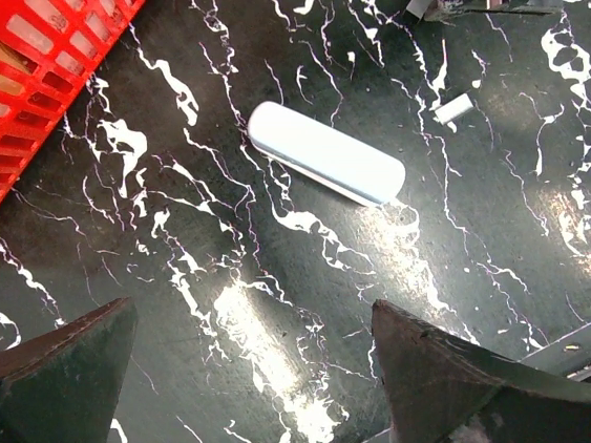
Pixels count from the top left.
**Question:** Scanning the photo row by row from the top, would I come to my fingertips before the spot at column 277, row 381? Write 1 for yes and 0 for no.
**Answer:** 1.

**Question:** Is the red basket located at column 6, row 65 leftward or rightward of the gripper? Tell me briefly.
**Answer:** Left, no doubt.

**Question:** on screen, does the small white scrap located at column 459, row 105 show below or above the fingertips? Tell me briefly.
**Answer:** The small white scrap located at column 459, row 105 appears above the fingertips in the 2D image.

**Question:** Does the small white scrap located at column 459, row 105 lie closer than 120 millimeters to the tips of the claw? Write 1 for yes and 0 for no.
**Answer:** 0

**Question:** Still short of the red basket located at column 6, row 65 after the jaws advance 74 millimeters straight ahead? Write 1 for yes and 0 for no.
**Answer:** 1

